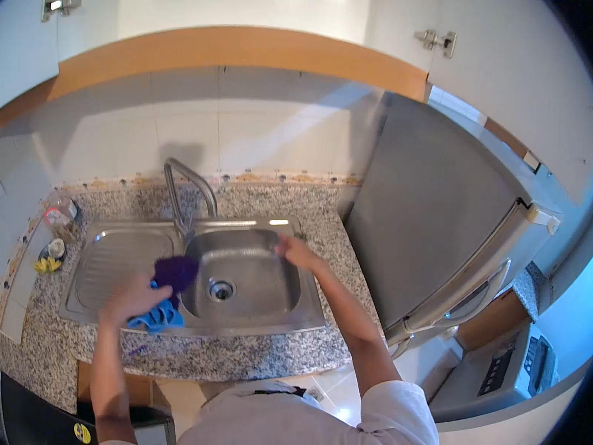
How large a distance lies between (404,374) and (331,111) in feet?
5.533

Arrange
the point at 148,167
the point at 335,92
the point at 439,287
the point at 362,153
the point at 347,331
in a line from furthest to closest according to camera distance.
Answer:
the point at 362,153 → the point at 148,167 → the point at 335,92 → the point at 439,287 → the point at 347,331

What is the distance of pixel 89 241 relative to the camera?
570 millimetres

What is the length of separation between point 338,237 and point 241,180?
0.413 m

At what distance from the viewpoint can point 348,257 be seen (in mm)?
777

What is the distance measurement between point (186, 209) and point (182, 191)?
7.9 centimetres

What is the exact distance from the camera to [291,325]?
58.9 cm

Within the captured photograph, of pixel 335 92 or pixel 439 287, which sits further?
pixel 335 92

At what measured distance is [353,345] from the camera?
0.366 metres

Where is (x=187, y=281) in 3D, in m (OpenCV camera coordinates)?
(-0.191, 0.106, 0.359)

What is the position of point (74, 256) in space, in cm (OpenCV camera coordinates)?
(-79.2, 13.1, 51.2)

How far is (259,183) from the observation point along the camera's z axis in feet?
2.645

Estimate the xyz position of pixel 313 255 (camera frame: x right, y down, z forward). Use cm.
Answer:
(3.8, 7.2, 50.1)

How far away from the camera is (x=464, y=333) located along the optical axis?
1.278 metres

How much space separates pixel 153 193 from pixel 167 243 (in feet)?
0.654

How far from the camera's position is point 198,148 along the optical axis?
65.3 cm

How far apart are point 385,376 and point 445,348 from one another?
64.97 inches

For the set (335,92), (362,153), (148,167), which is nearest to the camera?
(335,92)

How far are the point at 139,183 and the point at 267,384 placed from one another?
2.522 feet

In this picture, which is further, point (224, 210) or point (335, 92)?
point (224, 210)

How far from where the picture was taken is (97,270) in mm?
521

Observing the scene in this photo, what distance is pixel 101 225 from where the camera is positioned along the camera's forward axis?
25.21 inches
